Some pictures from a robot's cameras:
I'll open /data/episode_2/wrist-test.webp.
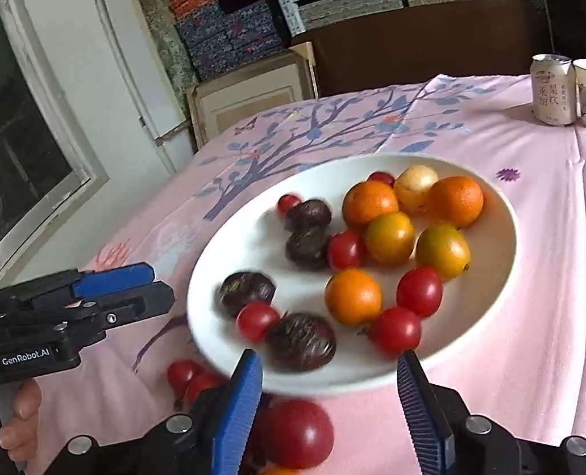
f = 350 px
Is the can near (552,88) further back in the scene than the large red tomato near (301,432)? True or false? True
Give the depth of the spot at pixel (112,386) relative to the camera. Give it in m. 0.270 m
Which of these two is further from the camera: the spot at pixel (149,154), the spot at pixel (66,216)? The spot at pixel (149,154)
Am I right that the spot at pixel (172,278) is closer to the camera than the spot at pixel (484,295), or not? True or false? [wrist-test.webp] False
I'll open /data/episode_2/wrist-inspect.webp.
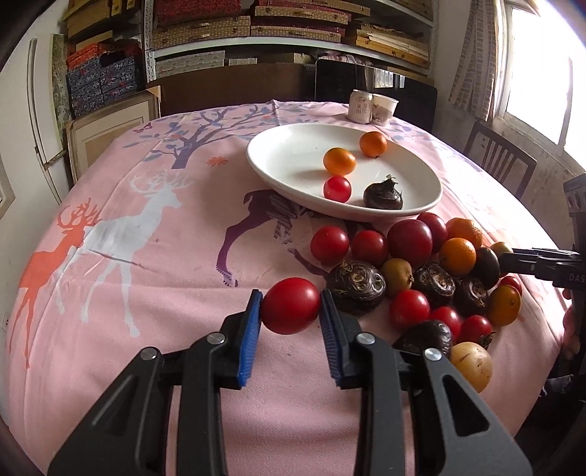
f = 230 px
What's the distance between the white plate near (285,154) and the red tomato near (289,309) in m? 0.252 m
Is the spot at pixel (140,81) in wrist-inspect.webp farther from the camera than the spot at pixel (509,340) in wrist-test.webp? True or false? True
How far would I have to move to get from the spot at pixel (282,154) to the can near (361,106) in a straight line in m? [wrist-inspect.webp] 0.358 m
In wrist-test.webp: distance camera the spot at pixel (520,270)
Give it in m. 0.209 m
